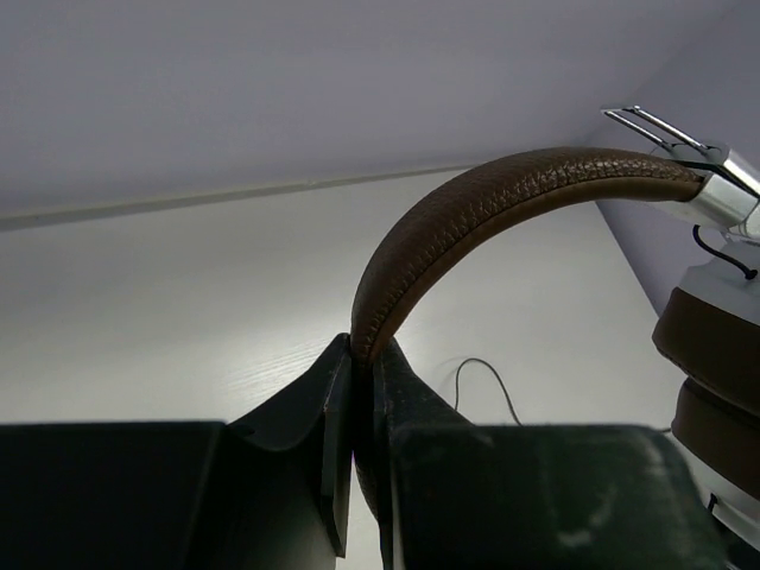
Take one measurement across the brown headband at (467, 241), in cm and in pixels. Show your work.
True size ≈ 8.2 cm
Opposite edges: (353, 300), (640, 153)
Size in pixels = √((640 - 353)² + (300 - 153)²) = 322 px
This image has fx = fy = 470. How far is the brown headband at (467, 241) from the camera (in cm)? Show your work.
Depth = focal length · true size / size in pixels = 470 · 8.2 / 322 = 12.0 cm
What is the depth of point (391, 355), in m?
0.12
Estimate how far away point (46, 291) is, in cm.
51.0
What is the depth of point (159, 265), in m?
0.56
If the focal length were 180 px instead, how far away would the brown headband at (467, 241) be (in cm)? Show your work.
Depth = focal length · true size / size in pixels = 180 · 8.2 / 322 = 4.6 cm
